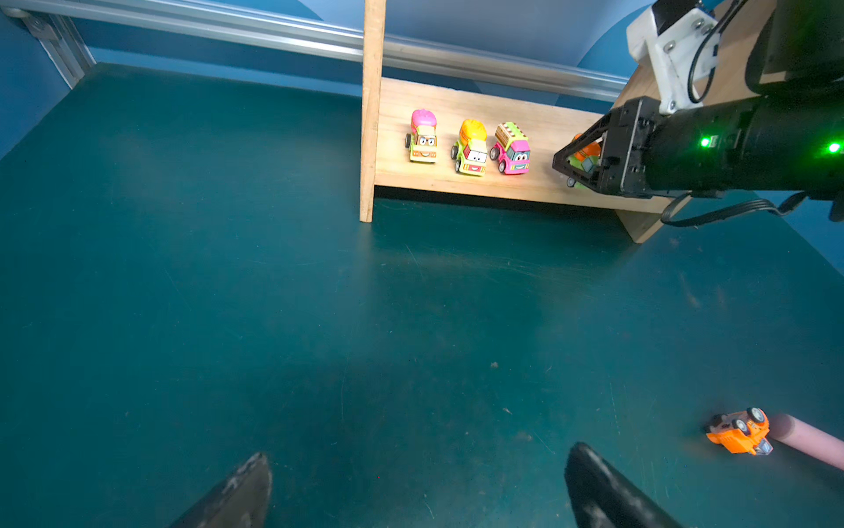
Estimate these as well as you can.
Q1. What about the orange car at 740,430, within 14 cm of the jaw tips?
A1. nope

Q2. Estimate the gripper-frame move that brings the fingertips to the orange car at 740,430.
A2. right: 29.0 cm; down: 13.1 cm; forward: 11.7 cm

